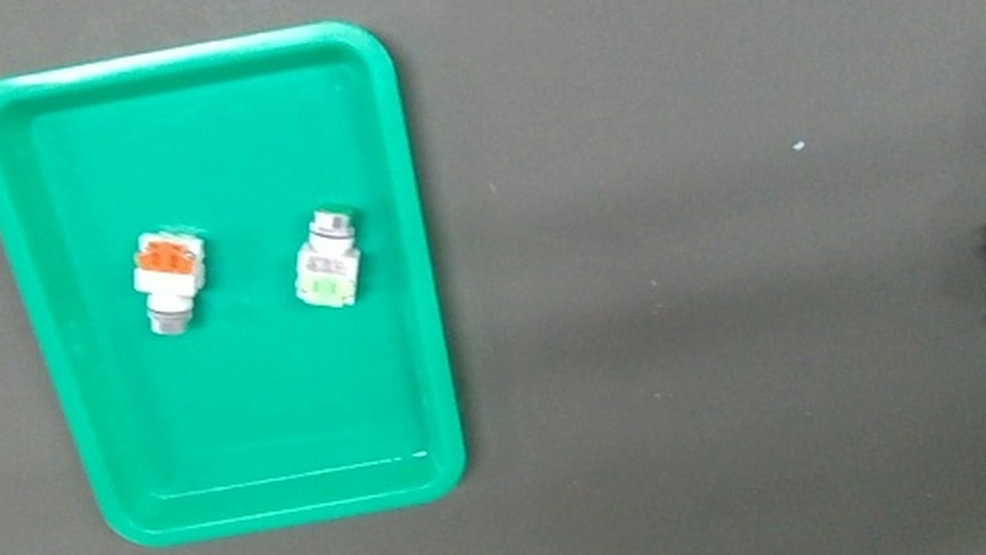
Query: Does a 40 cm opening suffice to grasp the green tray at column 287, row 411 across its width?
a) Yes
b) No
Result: a) Yes
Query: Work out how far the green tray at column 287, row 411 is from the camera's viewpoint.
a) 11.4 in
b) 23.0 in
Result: b) 23.0 in
